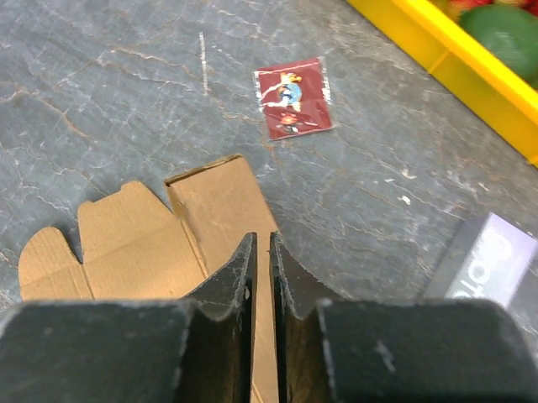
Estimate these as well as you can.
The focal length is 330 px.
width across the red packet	7 cm
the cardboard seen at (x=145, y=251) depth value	28 cm
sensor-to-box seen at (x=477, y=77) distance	28 cm
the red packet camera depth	31 cm
